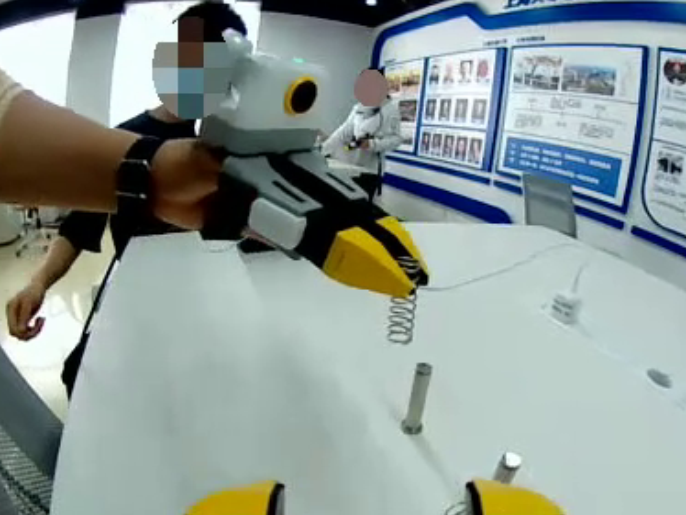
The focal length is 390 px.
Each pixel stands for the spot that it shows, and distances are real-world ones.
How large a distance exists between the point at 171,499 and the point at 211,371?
0.470ft

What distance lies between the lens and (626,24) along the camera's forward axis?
1530 millimetres

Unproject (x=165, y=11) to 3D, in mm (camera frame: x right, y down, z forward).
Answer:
(-2025, -2817, 3387)

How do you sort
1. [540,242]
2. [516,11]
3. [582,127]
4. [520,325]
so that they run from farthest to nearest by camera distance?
[516,11], [582,127], [540,242], [520,325]

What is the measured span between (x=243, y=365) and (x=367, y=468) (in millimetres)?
157

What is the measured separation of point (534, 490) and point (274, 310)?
1.102ft

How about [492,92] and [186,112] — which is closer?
[186,112]

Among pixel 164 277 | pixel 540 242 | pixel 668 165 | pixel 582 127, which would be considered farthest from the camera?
pixel 582 127

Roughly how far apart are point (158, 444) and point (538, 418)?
0.305 m

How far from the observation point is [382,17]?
416.0 cm

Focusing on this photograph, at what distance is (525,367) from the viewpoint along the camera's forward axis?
35.7 centimetres

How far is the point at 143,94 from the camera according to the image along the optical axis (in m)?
3.611

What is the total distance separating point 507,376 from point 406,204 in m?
3.728

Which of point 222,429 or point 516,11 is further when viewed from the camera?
point 516,11

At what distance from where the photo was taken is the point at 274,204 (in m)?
0.207

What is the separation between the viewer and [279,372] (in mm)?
330

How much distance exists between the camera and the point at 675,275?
149.7cm

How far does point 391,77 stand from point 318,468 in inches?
177.58

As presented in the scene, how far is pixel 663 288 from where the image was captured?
2.262 feet

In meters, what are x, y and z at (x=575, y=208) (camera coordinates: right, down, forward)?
(1.460, -0.355, 2.137)

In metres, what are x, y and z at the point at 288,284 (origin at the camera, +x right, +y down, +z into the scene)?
(-0.074, 0.037, 0.526)

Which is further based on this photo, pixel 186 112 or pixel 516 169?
pixel 516 169

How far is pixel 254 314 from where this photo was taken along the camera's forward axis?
437 millimetres
